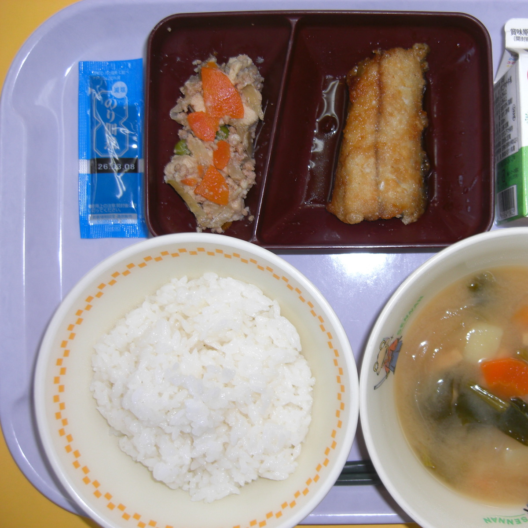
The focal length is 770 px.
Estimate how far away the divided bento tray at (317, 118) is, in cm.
39.0
